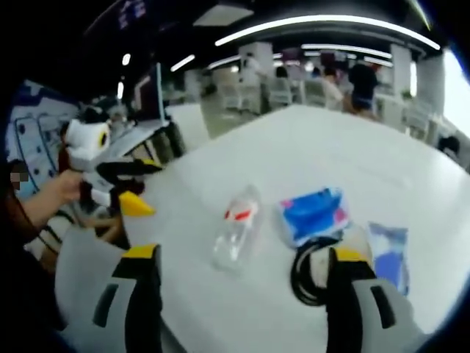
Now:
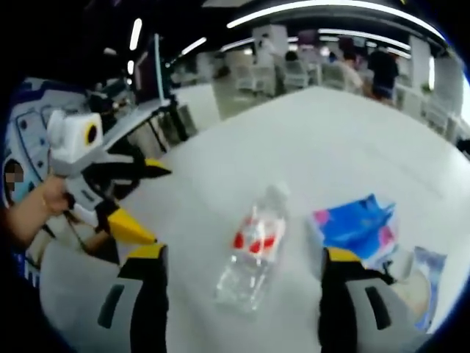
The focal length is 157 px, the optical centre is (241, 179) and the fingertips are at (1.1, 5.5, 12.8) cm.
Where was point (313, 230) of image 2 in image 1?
[280, 213]
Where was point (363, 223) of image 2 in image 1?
[318, 207]
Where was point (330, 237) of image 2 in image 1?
[293, 216]
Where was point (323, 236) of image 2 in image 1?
[287, 216]
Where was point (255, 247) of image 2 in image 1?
[238, 225]
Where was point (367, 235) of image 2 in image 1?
[321, 215]
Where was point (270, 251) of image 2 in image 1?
[249, 228]
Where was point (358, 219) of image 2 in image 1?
[315, 204]
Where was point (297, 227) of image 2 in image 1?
[269, 212]
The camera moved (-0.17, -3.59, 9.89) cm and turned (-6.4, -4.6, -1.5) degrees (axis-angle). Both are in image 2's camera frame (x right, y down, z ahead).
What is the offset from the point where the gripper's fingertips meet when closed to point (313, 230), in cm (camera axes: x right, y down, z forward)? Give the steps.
Match in image 1: (280, 213)
Lens distortion: too large to triangulate
Depth by eye ~ 18.5 cm
Right of the camera ~ 9.6 cm
Down from the camera ~ 6.8 cm
From the fingertips = (right, down, depth) - fingertips = (9.6, 6.8, 18.5) - (1.1, 5.5, 12.8) = (8.5, 1.3, 5.7) cm
Between the fingers? no
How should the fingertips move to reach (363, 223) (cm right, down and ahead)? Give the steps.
Match in image 1: (318, 207)
Lens distortion: too large to triangulate
Depth by eye ~ 15.5 cm
Right of the camera ~ 16.3 cm
Down from the camera ~ 5.9 cm
From the fingertips = (right, down, depth) - fingertips = (16.3, 5.9, 15.5) - (1.1, 5.5, 12.8) = (15.2, 0.4, 2.7) cm
Between the fingers? no
